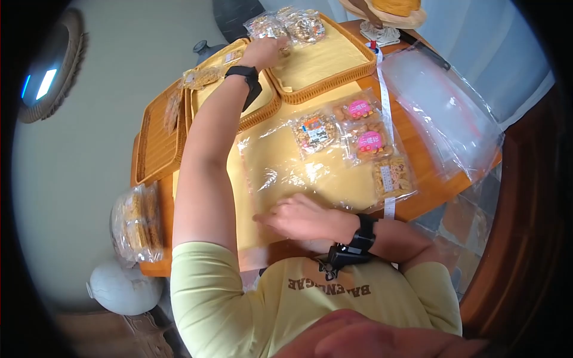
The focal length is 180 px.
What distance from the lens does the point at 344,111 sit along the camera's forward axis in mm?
342

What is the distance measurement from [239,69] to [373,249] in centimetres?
36.3

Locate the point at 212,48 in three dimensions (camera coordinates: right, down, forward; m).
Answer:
(-0.576, -0.930, 1.020)

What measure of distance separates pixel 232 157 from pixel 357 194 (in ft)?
0.888

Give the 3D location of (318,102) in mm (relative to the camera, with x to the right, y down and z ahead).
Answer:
(58, -153, 367)

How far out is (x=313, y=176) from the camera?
1.117ft

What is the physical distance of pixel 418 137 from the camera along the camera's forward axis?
294mm

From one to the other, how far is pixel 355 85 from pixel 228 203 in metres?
0.357

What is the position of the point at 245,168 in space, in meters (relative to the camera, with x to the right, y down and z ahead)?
(-0.097, -0.011, 0.379)

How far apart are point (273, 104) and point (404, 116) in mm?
281

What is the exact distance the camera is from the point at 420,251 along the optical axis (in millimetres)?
220

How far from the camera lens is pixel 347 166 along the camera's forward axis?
1.062ft

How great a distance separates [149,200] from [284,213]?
40.9cm

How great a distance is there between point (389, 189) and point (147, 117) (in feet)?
2.754

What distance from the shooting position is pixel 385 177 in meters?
0.287

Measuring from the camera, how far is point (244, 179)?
0.376 m

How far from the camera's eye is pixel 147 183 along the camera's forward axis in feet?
1.391

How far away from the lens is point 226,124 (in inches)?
9.07
